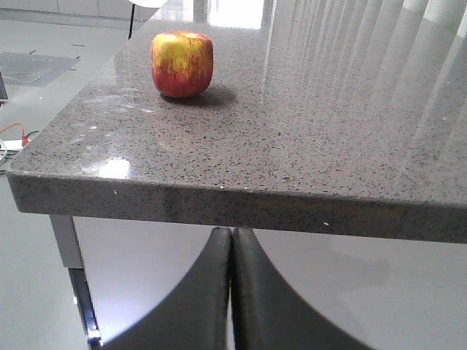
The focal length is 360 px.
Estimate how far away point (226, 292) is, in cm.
8.3
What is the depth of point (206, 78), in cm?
38.7
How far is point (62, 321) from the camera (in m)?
1.08
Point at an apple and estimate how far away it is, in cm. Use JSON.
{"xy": [182, 56], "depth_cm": 36.6}
